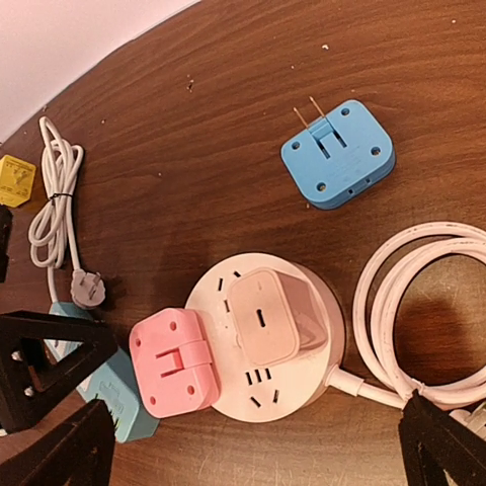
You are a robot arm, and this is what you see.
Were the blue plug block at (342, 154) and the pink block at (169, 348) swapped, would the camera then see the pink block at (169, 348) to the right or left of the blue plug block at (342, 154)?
Right
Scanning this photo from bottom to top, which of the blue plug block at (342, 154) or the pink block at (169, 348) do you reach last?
The blue plug block
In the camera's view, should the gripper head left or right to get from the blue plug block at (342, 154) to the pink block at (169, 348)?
Left
